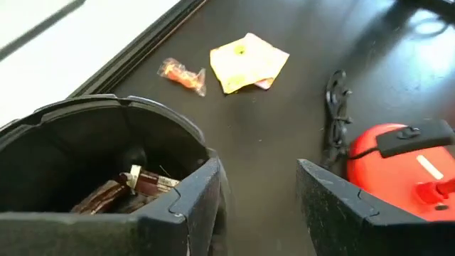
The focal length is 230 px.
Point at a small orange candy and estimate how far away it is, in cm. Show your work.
Pixel: (183, 73)
Edges: (163, 63), (205, 83)
Span in pixels = sqrt((205 - 163)**2 + (83 - 63)**2) = 47 px
Actual span ~ 7.3 cm
Distance from the camera = focal length * actual span / span in pixels = 230 * 7.3 / 47 = 35.7 cm
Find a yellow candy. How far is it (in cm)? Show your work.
Pixel: (249, 62)
Edges: (240, 39), (263, 88)
Span in pixels = sqrt((263 - 240)**2 + (88 - 39)**2) = 54 px
Actual span ~ 8.7 cm
Distance from the camera = focal length * actual span / span in pixels = 230 * 8.7 / 54 = 37.1 cm
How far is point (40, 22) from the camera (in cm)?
35.7
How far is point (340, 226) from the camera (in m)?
0.066
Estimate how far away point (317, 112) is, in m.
0.348
